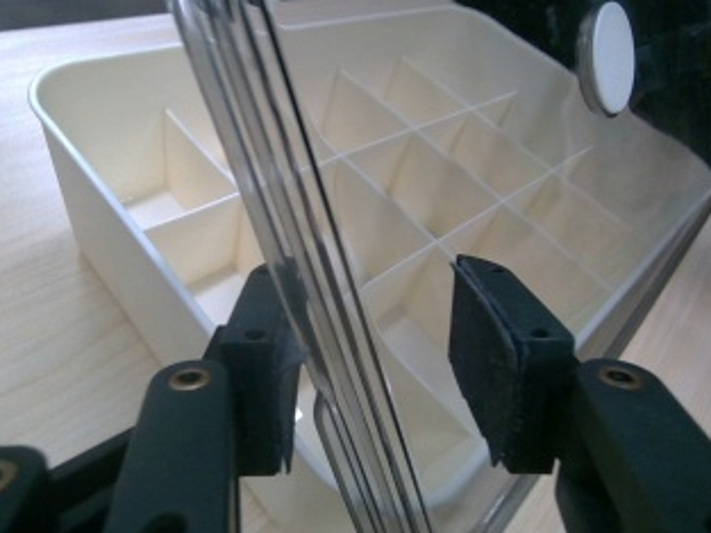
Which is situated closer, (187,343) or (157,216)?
(187,343)

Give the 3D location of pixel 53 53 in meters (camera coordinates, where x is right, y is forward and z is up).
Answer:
(-0.191, 0.297, 0.135)

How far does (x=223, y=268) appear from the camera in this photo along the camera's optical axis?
0.746ft

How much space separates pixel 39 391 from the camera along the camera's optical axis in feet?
0.570

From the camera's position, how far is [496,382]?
79 millimetres

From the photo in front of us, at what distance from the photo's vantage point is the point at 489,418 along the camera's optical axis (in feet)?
0.269

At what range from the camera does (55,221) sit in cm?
22.0

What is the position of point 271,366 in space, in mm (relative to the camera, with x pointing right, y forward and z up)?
(-12, 71, -15)

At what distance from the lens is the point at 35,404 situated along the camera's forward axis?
17.0cm

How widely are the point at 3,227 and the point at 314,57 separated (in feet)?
0.581

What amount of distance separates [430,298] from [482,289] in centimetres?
14.3

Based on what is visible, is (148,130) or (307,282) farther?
(148,130)

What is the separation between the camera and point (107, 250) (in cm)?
17.7

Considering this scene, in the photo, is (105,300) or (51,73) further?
(105,300)

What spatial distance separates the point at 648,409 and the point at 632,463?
0.013 meters

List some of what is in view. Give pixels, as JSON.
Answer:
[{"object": "white round sticker", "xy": [609, 57]}]

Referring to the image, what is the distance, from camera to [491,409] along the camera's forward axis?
8.0 cm

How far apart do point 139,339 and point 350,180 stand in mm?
119
